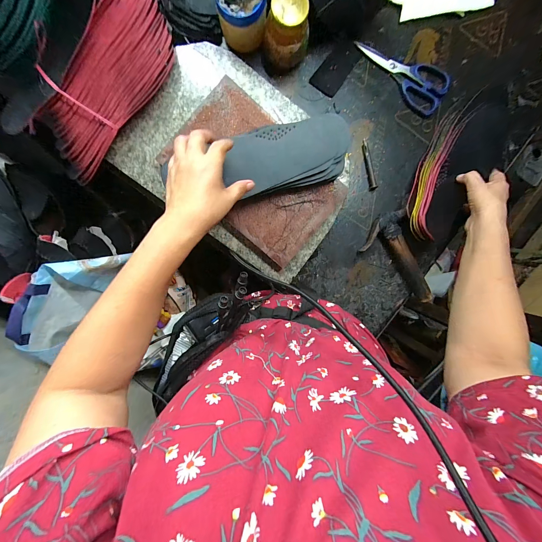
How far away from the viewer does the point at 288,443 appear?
0.19m

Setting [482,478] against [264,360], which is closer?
[482,478]

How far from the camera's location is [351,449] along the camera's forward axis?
183 millimetres

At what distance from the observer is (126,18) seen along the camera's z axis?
1.194 feet

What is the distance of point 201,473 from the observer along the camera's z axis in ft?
0.56

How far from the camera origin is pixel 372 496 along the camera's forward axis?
0.515ft

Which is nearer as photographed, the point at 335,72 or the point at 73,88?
the point at 73,88

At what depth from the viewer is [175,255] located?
0.29 metres

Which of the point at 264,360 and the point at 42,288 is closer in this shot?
the point at 264,360

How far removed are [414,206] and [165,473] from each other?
49.9 cm

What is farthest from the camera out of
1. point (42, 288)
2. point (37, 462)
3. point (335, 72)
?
point (42, 288)

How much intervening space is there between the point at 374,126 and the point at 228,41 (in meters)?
0.30

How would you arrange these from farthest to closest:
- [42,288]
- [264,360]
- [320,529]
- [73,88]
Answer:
1. [42,288]
2. [73,88]
3. [264,360]
4. [320,529]

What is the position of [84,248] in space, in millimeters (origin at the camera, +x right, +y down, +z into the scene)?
(-428, -53, 582)

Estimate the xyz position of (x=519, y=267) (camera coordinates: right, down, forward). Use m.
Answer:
(0.860, -0.011, 0.880)

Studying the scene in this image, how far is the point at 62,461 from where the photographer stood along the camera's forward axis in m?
0.17

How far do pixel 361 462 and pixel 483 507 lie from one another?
7.1 centimetres

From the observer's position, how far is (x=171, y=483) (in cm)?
16.8

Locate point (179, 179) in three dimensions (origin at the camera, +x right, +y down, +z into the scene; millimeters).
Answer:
(-110, -109, 303)

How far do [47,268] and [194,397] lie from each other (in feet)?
1.64

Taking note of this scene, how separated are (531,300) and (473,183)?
2.325 ft

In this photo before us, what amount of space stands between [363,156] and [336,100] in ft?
0.37

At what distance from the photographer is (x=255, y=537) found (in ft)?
0.45
